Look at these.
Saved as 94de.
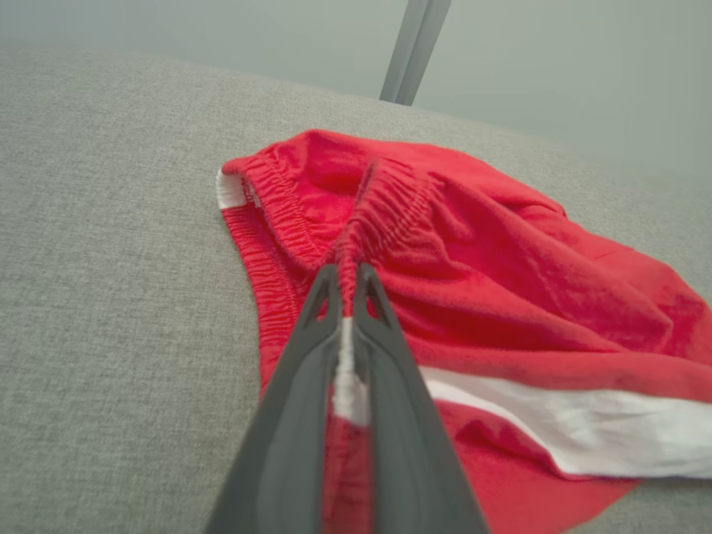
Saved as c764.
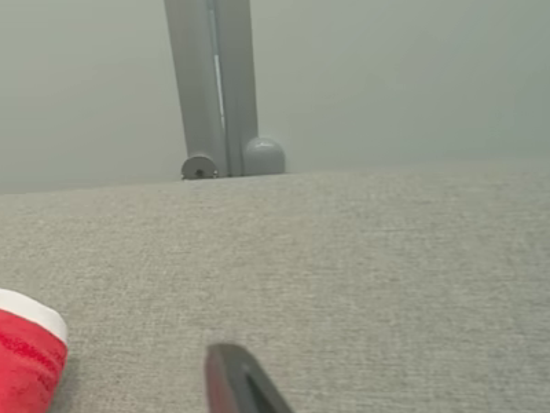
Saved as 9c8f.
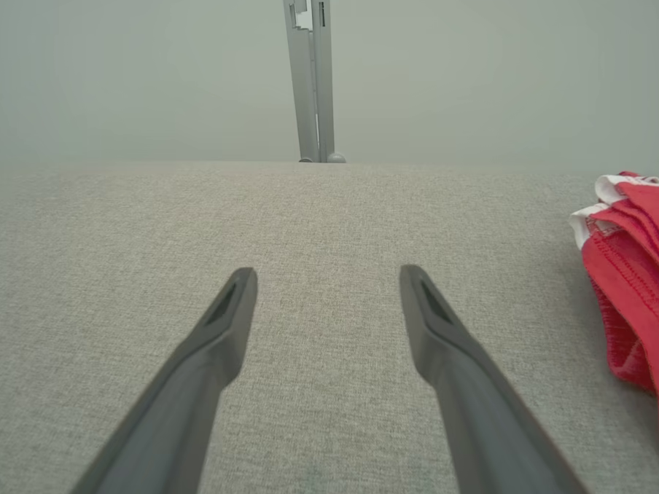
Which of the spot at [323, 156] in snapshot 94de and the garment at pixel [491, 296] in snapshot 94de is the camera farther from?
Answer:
the spot at [323, 156] in snapshot 94de
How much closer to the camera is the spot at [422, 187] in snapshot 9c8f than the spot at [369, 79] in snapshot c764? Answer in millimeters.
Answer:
262 millimeters
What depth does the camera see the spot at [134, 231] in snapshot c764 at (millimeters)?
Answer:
around 329 millimeters
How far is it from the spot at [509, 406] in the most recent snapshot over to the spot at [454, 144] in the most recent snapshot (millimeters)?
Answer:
around 613 millimeters
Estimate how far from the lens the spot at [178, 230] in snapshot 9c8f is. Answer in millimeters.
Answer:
around 296 millimeters
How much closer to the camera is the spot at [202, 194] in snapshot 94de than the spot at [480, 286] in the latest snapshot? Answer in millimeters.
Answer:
58 millimeters
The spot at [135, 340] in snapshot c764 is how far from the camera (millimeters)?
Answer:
around 256 millimeters
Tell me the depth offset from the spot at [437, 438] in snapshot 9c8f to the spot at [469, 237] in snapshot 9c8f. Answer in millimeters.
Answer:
around 113 millimeters
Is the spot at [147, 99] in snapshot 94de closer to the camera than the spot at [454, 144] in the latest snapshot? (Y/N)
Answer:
Y
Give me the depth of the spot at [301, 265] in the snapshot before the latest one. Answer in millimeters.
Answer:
around 295 millimeters
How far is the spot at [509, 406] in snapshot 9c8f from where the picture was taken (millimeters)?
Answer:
around 66 millimeters
